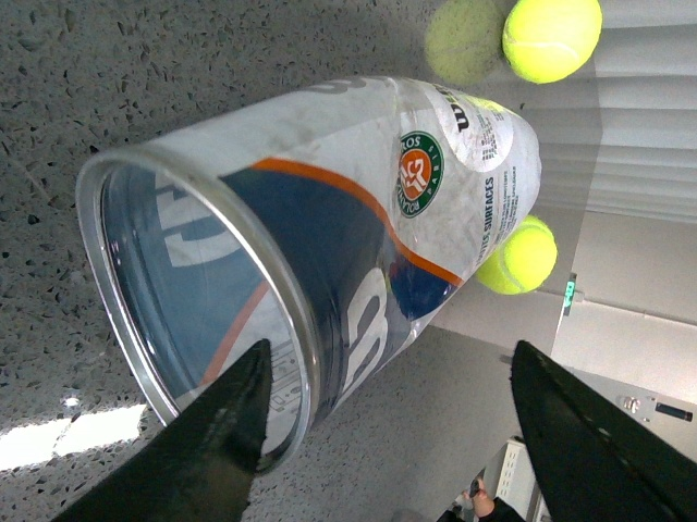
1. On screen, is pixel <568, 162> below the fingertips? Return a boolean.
false
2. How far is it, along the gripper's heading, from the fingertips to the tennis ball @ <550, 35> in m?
approx. 0.261 meters
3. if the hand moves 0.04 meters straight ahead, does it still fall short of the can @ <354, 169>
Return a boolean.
false
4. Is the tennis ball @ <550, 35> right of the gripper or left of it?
right
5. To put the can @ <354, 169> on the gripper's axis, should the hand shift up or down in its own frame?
up
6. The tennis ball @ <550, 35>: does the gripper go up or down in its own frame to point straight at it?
up
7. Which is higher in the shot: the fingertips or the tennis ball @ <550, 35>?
the tennis ball @ <550, 35>
